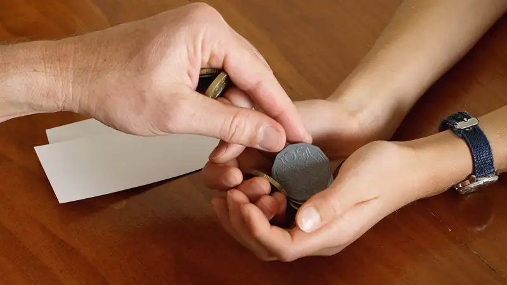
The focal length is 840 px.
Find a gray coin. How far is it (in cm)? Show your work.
Position in the image: (301, 170)
Edges: (276, 157), (328, 184)
Apparent size = sqrt((328 - 276)^2 + (184 - 157)^2) = 59 px
True size ≈ 3.1 cm
Distance = focal length * true size / apparent size = 840 * 3.1 / 59 = 44.1 cm
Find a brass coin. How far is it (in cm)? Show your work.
Position in the image: (269, 180)
Edges: (248, 170), (286, 192)
Apparent size = sqrt((286 - 248)^2 + (192 - 170)^2) = 44 px
True size ≈ 2.3 cm
Distance = focal length * true size / apparent size = 840 * 2.3 / 44 = 43.9 cm
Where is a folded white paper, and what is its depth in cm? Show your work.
Position in the image: (115, 159)
Edges: (41, 163), (210, 152)
Apparent size = sqrt((210 - 41)^2 + (163 - 152)^2) = 169 px
True size ≈ 9.5 cm
Distance = focal length * true size / apparent size = 840 * 9.5 / 169 = 47.2 cm
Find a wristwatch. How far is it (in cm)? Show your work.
Position in the image: (476, 151)
Edges: (460, 111), (483, 185)
Apparent size = sqrt((483 - 460)^2 + (185 - 111)^2) = 77 px
True size ≈ 4.2 cm
Distance = focal length * true size / apparent size = 840 * 4.2 / 77 = 45.8 cm
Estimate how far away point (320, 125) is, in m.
0.476
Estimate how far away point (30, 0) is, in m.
0.547
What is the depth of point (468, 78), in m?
0.497
